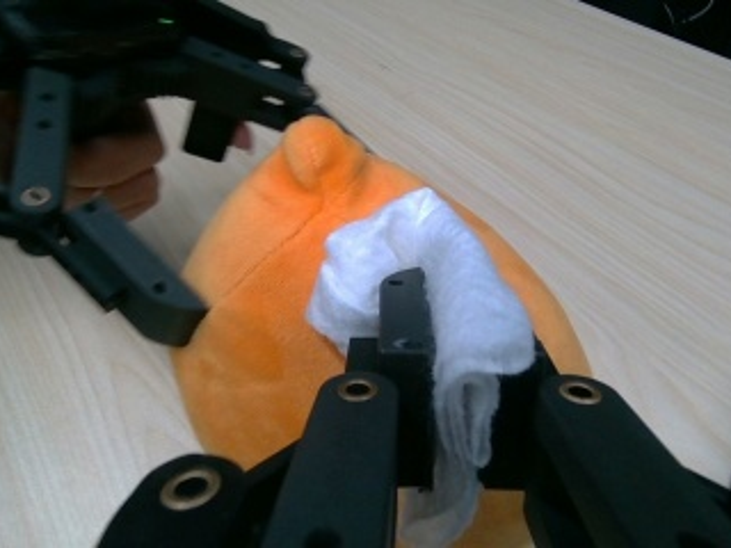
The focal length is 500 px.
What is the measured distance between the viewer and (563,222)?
28.7 centimetres

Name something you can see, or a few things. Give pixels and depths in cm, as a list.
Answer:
- white wet wipe (432, 279): 9.3 cm

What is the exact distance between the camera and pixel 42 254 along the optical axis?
13.5 cm

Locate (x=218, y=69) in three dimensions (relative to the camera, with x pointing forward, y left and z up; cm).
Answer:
(17.9, 5.2, 7.3)

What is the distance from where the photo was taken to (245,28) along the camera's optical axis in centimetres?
19.3

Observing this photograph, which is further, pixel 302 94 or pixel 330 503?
pixel 302 94

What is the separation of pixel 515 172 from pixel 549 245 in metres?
0.07

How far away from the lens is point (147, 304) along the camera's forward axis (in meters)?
0.13

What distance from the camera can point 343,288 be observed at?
9.8 cm

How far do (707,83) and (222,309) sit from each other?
1.496ft

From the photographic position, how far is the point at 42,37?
148 mm

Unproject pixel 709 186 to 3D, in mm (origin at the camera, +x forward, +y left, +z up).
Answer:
(309, -223, 57)

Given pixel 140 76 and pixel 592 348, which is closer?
pixel 140 76

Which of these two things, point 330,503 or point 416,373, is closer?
point 330,503

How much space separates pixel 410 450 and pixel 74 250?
10.3 centimetres

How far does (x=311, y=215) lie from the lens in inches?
4.63

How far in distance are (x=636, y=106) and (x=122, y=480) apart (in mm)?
409

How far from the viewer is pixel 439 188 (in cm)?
30.8
